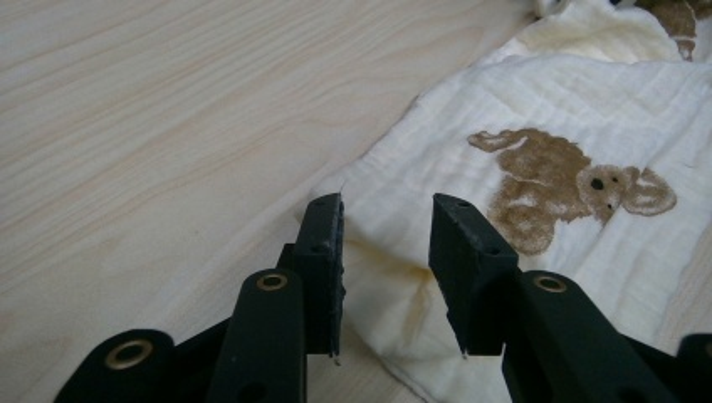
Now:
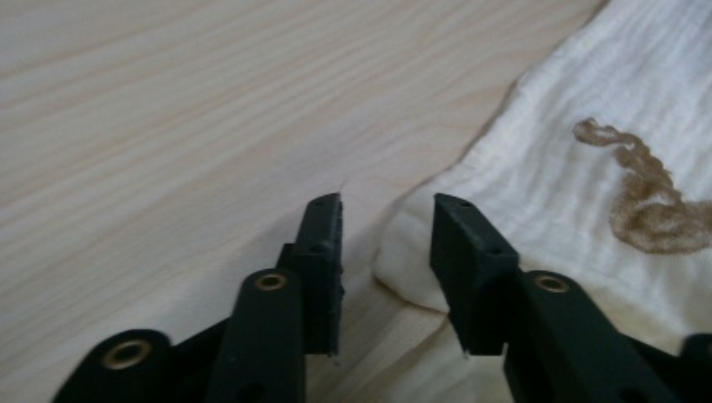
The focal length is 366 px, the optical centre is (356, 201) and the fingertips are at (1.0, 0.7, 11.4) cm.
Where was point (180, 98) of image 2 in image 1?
[156, 71]
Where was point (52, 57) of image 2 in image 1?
[54, 47]
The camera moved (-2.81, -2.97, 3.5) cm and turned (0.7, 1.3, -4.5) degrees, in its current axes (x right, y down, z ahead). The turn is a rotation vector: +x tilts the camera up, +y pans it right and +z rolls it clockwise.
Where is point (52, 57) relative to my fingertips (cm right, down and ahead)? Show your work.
Same point in image 1: (54, 47)
Lens distortion: small, but the shift is too small to rely on once the turn is undone
Depth by eye ≈ 14.2 cm
Right of the camera ≈ -11.9 cm
Down from the camera ≈ -5.7 cm
From the fingertips = (right, down, depth) − fingertips = (-11.9, -5.7, 14.2) − (1.0, 0.7, 11.4) = (-12.9, -6.4, 2.8) cm
Between the fingers? no
